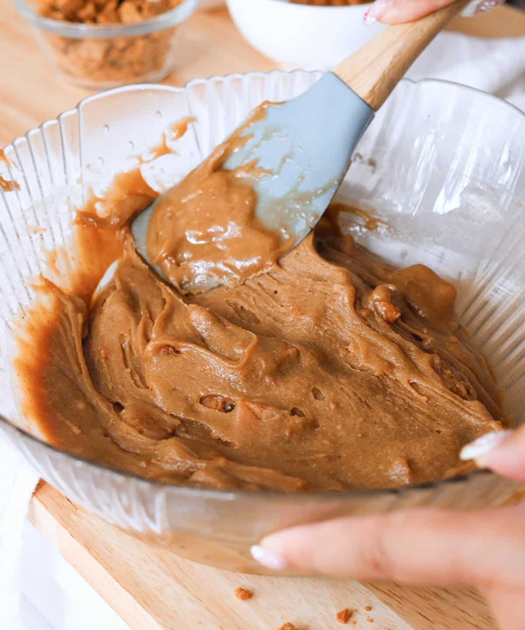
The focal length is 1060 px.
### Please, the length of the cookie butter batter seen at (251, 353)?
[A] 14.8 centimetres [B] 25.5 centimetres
A

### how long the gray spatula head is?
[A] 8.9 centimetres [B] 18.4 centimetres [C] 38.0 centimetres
A

